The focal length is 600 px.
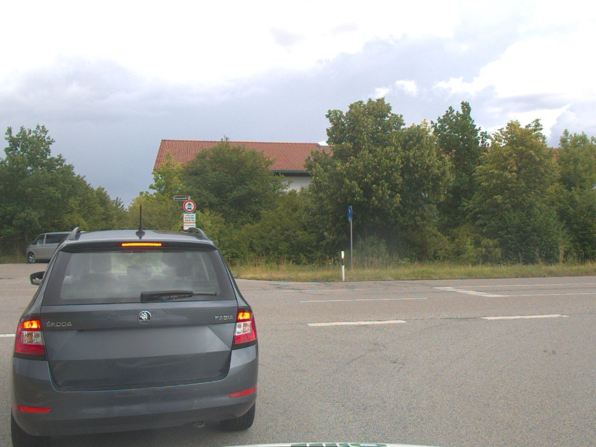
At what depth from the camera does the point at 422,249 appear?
33829 millimetres

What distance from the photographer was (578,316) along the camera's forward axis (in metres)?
10.1

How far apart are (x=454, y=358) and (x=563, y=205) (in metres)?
27.8

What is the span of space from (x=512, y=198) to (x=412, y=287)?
53.7 feet

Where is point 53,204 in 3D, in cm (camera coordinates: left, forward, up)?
(1730, 4287, 128)

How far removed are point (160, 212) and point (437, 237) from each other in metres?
15.9

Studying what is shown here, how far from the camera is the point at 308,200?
1435 inches

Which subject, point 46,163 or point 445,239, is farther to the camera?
point 46,163

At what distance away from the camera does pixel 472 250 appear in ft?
100

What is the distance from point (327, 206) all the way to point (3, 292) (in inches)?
622

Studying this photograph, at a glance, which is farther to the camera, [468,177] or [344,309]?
[468,177]

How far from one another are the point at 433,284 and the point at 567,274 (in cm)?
712

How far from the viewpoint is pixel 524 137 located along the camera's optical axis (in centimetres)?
3196

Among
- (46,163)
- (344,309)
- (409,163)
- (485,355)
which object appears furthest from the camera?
(46,163)

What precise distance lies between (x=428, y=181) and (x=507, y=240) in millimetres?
5010

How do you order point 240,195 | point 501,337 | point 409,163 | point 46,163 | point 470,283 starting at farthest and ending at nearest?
point 46,163 → point 240,195 → point 409,163 → point 470,283 → point 501,337

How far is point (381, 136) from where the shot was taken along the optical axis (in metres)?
30.9

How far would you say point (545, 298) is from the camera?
1336cm

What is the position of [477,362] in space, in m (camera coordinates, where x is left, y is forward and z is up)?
(-2.04, 6.82, -1.50)

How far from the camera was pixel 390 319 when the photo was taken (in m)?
9.99

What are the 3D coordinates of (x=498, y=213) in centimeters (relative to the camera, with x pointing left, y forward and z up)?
(-1119, 3335, 54)

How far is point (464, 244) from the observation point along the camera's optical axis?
106 ft

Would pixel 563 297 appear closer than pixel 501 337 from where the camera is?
No
